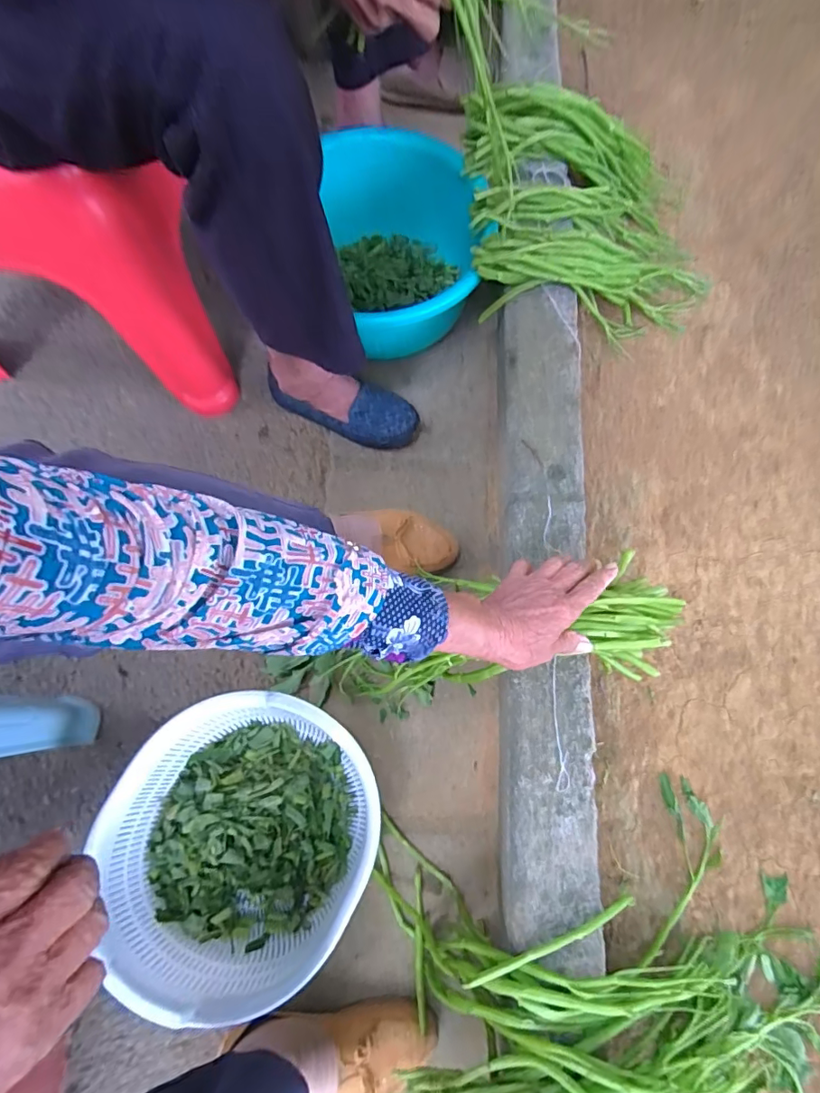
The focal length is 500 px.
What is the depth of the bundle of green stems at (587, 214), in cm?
70.6
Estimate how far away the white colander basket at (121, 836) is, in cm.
57.3
